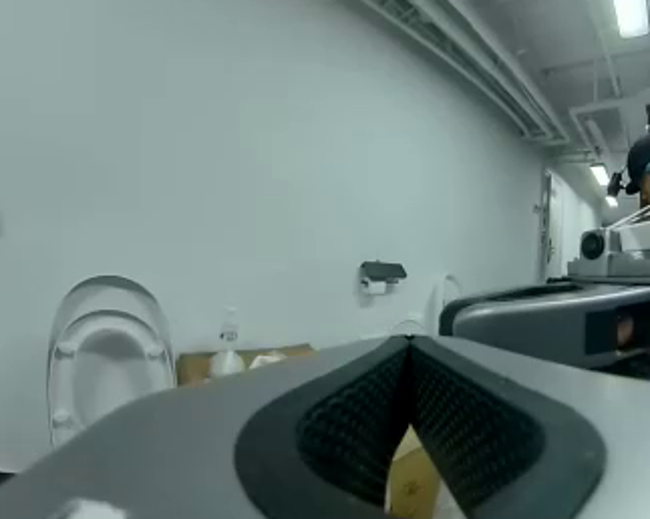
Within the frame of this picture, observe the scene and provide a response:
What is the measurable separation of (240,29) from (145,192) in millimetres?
756

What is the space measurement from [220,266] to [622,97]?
3.445 metres

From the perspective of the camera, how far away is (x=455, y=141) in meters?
1.888

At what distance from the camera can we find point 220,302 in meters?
1.291

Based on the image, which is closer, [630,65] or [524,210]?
[630,65]

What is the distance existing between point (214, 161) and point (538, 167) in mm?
3297

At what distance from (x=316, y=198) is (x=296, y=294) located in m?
0.456

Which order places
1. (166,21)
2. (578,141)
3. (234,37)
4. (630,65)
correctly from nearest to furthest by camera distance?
(166,21), (234,37), (630,65), (578,141)

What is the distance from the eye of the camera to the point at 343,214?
4.964 feet

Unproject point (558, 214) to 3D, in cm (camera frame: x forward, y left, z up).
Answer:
(307.3, -292.2, 46.4)

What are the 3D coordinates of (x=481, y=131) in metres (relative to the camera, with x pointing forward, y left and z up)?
(2.046, -1.232, 1.008)

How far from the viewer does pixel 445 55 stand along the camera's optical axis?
1632 mm

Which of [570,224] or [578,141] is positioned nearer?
[578,141]

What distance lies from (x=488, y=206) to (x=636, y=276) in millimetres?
2445

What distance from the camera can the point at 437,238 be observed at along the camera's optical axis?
192.5cm

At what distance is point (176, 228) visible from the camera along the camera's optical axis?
1154 mm

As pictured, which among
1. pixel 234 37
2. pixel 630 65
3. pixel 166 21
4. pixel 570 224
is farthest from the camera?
pixel 570 224

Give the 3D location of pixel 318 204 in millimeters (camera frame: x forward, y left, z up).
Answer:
(1434, 33, 257)

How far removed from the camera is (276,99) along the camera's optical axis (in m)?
1.233

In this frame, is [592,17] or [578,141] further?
[578,141]

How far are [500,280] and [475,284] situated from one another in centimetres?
44.3

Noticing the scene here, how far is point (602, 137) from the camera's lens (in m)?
2.225

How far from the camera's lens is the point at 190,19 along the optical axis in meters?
0.971
